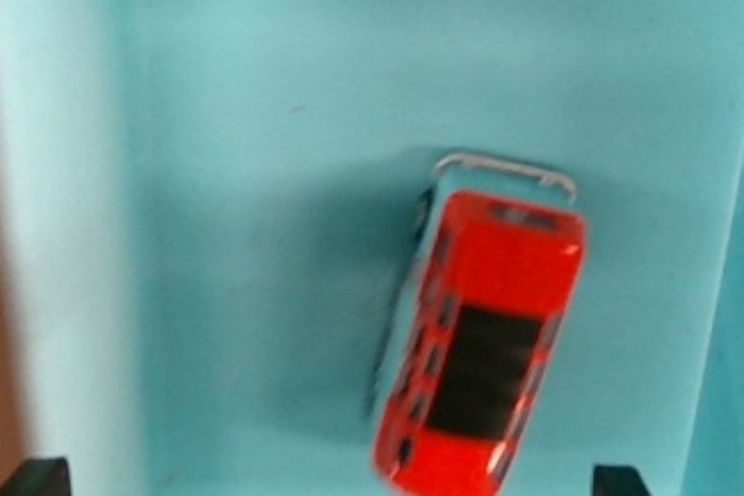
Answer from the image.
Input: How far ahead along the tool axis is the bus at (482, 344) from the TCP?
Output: Around 0.123 meters.
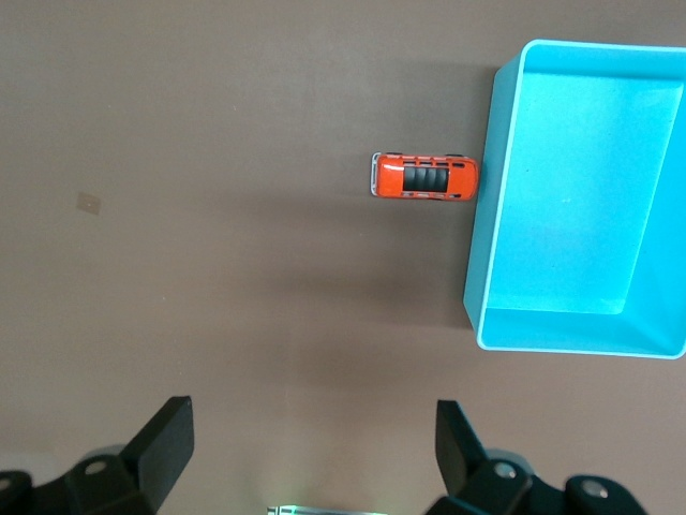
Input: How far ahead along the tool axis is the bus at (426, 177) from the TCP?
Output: Around 0.315 meters.
